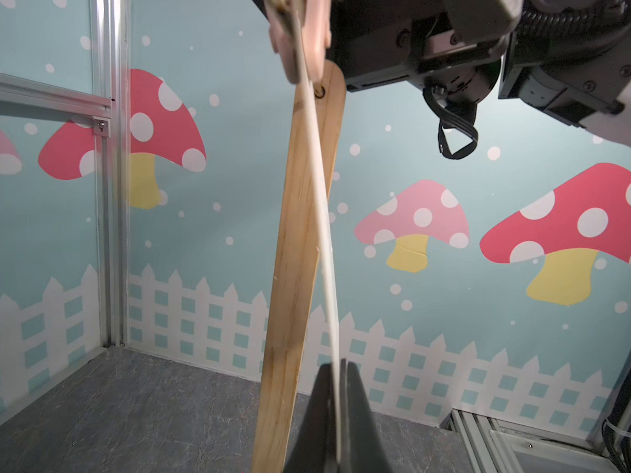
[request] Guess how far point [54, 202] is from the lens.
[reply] ~0.45 m
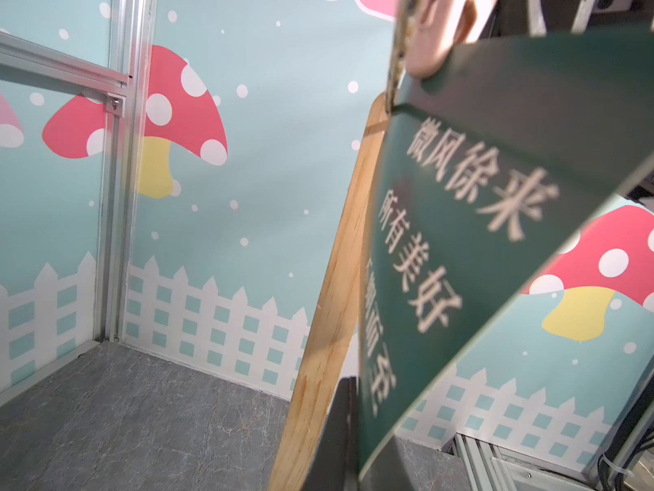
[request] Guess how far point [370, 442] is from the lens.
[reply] ~0.06 m
